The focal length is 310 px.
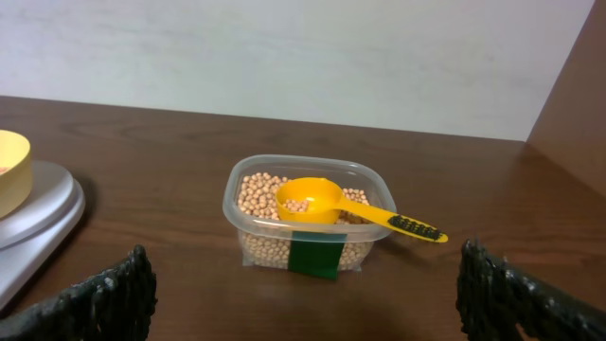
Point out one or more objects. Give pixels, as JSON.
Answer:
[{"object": "clear plastic tub", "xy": [284, 161]}]

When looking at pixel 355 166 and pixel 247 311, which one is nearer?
pixel 247 311

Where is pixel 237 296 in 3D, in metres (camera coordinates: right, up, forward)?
(-0.056, -0.114, 0.275)

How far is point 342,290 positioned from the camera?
28.9 cm

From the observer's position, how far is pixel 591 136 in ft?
1.776

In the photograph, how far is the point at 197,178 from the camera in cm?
42.3

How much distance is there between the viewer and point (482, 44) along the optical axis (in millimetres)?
573

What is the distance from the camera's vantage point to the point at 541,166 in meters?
0.583

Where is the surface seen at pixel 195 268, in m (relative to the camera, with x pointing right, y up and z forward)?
(-0.101, -0.096, 0.296)

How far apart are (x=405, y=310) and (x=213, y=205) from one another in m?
0.241

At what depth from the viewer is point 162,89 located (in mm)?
582

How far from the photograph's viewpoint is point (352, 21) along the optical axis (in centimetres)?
53.9

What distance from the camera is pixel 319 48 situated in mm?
559

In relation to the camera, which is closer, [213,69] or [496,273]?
[496,273]

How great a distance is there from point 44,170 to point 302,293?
0.317m

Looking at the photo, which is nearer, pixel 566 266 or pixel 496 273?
pixel 496 273

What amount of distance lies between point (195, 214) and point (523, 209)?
0.460 metres

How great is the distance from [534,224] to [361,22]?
417 mm
